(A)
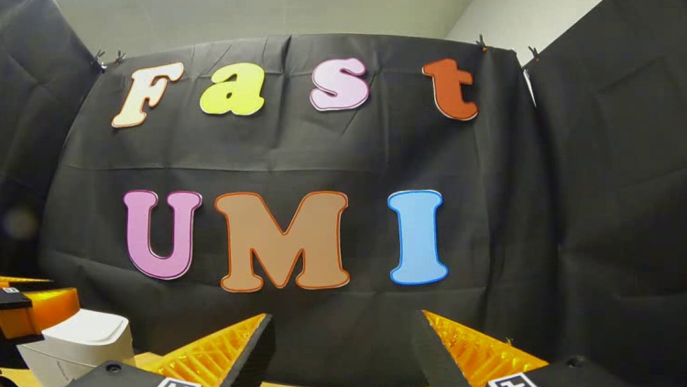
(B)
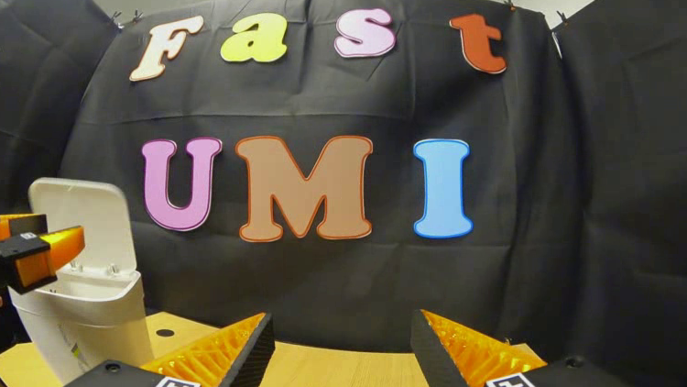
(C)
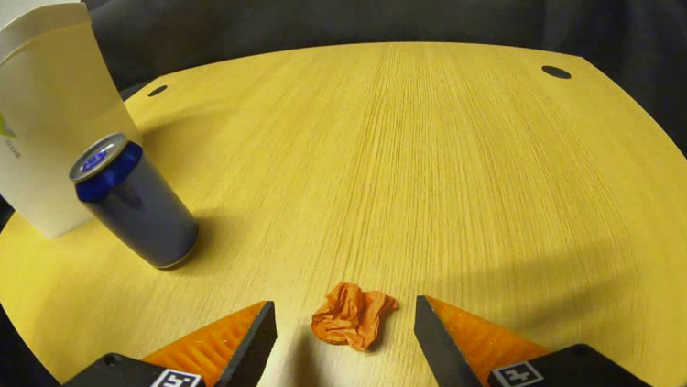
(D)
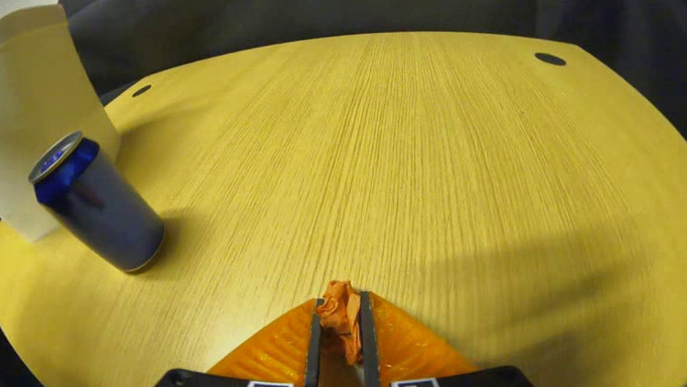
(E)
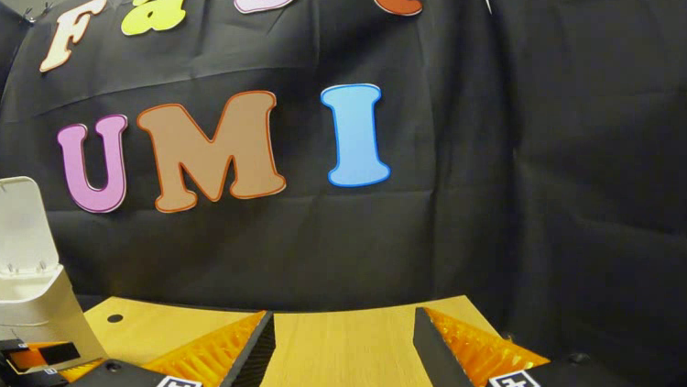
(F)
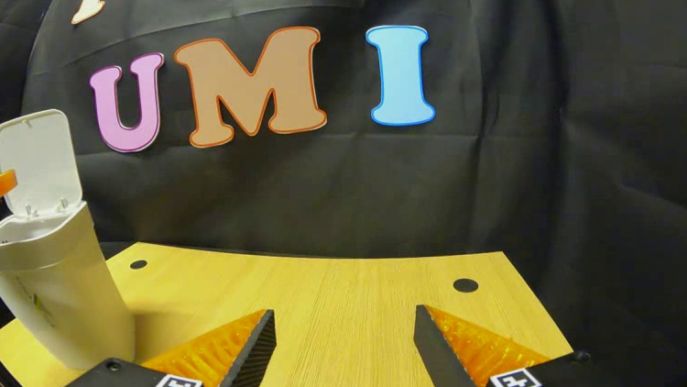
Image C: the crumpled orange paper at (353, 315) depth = 0.159 m
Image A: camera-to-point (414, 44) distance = 1.183 m
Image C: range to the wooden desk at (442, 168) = 0.255 m
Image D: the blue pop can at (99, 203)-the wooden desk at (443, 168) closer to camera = The blue pop can
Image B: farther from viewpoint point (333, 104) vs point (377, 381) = Point (333, 104)
